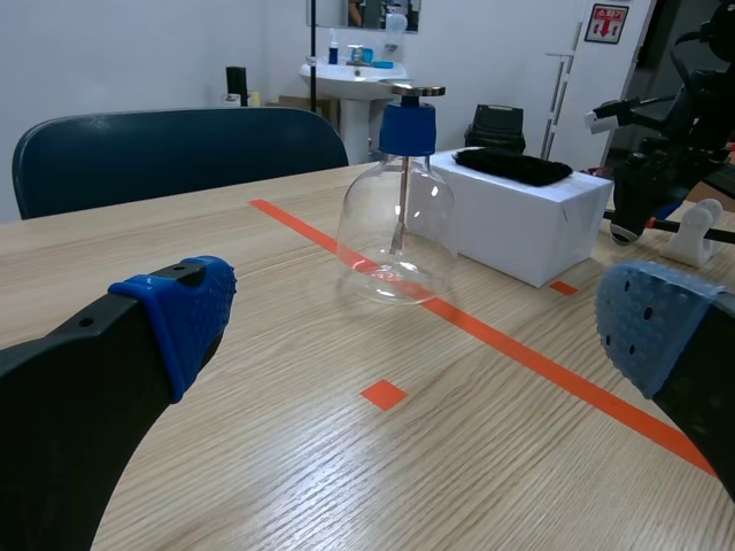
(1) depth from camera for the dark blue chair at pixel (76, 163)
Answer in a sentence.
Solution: The distance between the camera and the dark blue chair at pixel (76, 163) comes out to 19.2 inches.
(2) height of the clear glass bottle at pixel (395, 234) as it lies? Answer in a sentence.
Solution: In this pose, the height of the clear glass bottle at pixel (395, 234) is 5.4 inches.
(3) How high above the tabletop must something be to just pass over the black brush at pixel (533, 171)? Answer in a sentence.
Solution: Measured up from the tabletop, the highest point of the black brush at pixel (533, 171) is at 3.4 inches.
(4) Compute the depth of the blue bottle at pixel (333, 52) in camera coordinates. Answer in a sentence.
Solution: The blue bottle at pixel (333, 52) sits 95.0 inches from the camera.
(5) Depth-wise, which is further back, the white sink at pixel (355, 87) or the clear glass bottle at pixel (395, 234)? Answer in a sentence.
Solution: From the camera's viewpoint, the farther of the white sink at pixel (355, 87) and the clear glass bottle at pixel (395, 234) is the white sink.
